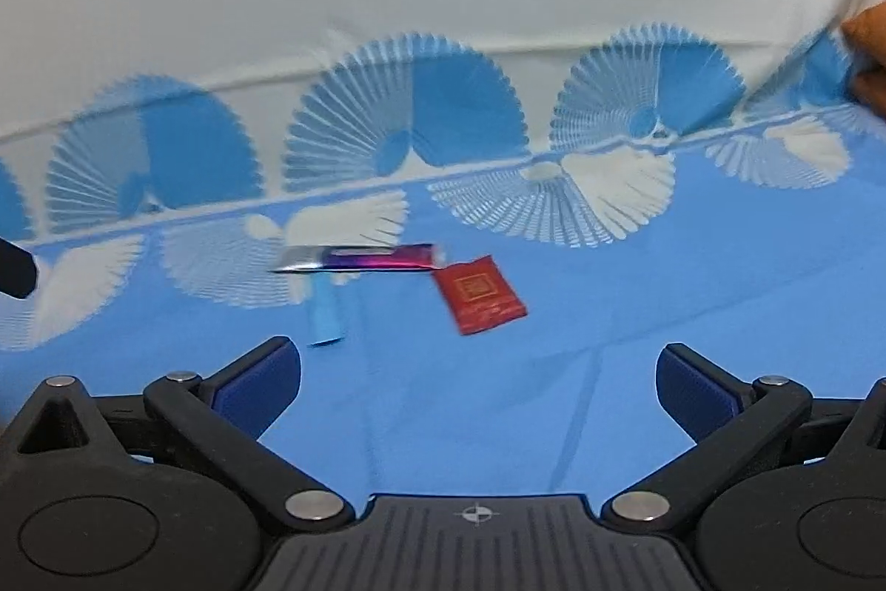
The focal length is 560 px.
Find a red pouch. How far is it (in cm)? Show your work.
Position in the image: (477, 294)
Edges: (450, 307), (505, 280)
Size in pixels = √((505 − 450)² + (307 − 280)²) = 61 px
Real size ≈ 5.2 cm
Distance from the camera = focal length × real size ÷ size in pixels = 560 × 5.2 ÷ 61 = 47.7 cm
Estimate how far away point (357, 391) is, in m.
0.373
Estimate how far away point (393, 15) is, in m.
0.547
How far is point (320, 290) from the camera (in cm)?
46.3
